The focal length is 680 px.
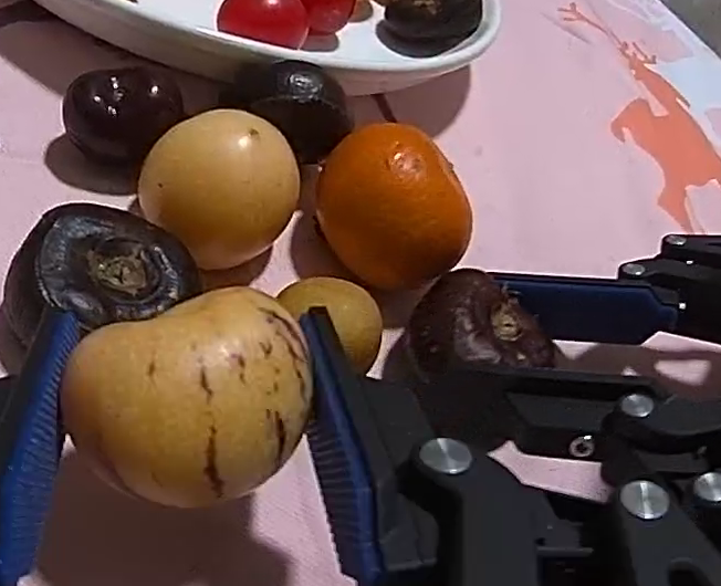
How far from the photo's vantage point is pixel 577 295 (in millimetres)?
184

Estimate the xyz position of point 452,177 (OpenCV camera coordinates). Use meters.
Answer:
(0.025, -0.030, 0.181)

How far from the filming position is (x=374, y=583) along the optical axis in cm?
7.4

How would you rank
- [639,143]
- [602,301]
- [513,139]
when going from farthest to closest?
[639,143]
[513,139]
[602,301]

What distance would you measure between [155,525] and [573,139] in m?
0.251

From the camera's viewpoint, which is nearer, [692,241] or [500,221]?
[692,241]

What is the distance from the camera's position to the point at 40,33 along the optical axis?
7.68 inches

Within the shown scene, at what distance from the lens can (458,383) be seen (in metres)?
0.154

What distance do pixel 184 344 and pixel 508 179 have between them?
19.2cm

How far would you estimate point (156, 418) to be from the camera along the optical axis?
0.300ft

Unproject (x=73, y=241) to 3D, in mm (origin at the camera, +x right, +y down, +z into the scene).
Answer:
(-60, -10, 134)

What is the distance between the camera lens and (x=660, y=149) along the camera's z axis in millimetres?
335

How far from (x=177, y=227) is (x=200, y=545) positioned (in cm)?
7.4

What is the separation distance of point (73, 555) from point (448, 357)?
0.091 metres

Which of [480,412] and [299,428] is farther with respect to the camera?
[480,412]

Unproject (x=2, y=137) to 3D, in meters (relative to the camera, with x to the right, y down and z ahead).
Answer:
(-0.100, -0.042, 0.168)

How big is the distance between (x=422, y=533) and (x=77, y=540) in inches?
2.95

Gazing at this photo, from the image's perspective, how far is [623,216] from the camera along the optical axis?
0.905ft

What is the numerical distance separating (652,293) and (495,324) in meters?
0.051

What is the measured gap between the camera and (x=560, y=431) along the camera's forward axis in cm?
13.8

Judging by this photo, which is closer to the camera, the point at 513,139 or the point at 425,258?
the point at 425,258

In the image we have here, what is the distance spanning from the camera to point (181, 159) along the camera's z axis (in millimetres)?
155

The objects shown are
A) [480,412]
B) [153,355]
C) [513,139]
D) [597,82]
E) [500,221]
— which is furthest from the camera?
[597,82]
